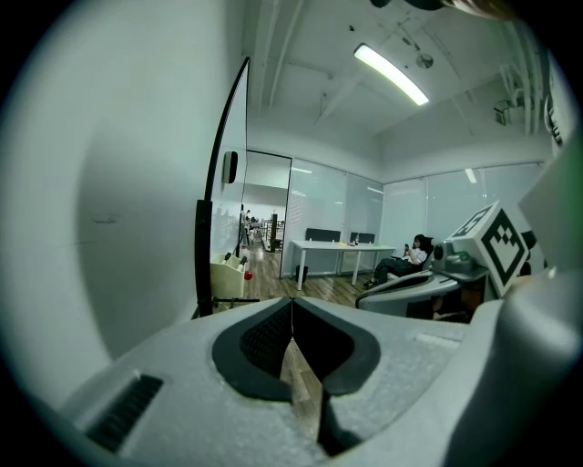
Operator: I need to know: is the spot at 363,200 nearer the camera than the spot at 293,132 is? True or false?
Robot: false
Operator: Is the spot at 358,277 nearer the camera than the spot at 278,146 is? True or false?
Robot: false
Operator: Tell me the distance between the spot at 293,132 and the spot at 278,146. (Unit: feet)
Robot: approximately 1.7 feet
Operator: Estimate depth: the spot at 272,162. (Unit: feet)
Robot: approximately 8.8 feet
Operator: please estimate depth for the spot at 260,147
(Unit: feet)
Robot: approximately 8.0 feet
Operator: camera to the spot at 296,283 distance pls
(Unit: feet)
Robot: approximately 8.3 feet
